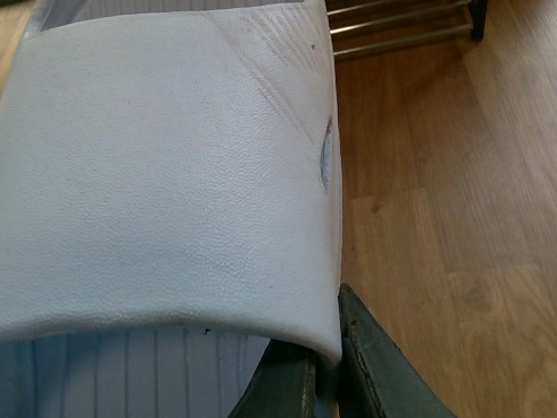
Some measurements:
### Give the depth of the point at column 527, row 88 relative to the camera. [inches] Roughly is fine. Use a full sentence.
The range from the camera to the point at column 527, row 88 is 25 in.

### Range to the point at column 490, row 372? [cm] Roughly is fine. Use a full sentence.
Measured from the camera, the point at column 490, row 372 is 47 cm away.

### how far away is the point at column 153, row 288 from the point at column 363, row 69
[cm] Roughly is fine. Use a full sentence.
The vector from the point at column 363, row 69 to the point at column 153, row 288 has a length of 73 cm.

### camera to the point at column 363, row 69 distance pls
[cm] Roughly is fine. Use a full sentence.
The range from the camera to the point at column 363, row 69 is 74 cm.

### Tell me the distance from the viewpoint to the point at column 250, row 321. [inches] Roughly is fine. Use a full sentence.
The point at column 250, row 321 sits 3 in from the camera.

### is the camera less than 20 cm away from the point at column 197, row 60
yes

